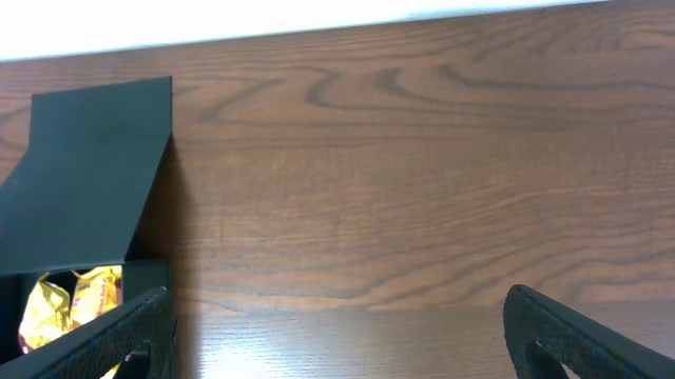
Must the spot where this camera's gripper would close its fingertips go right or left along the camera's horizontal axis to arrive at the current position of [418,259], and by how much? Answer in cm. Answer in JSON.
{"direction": "right", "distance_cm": 9.5}

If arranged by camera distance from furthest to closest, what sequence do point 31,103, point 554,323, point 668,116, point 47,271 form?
point 31,103 > point 668,116 > point 47,271 > point 554,323

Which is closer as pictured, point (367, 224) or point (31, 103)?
point (367, 224)

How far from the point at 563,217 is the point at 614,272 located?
7.5 cm

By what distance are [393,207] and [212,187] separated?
0.730ft

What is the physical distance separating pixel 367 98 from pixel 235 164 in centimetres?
18.3

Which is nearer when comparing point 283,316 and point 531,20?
point 283,316

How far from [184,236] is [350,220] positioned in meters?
0.204

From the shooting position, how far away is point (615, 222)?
0.373 metres

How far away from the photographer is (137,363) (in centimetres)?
8.4

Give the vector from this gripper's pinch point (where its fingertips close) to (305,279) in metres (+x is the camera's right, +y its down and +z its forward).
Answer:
(-0.033, 0.071, 0.300)

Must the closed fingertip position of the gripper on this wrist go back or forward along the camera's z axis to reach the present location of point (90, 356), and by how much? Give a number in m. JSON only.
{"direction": "back", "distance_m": 0.028}

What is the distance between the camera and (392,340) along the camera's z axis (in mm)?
374

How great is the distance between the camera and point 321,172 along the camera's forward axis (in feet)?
1.359

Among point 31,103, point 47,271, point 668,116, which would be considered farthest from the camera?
point 31,103

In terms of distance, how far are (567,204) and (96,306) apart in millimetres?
536

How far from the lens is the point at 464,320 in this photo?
0.371 m

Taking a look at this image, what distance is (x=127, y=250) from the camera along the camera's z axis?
33.1 centimetres

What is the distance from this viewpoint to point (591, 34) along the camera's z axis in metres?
0.412

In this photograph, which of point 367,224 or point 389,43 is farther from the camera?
point 389,43

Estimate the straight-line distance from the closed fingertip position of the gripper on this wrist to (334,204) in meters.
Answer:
0.312

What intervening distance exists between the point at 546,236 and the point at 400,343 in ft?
0.661

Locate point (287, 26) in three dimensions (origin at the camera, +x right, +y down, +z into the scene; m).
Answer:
(-0.062, -0.212, 0.449)

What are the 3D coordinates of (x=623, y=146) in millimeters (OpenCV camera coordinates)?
(330, -47, 386)

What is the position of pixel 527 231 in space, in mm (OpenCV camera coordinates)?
(216, 49, 381)

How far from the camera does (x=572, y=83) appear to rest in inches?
15.91

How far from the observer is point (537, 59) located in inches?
16.26
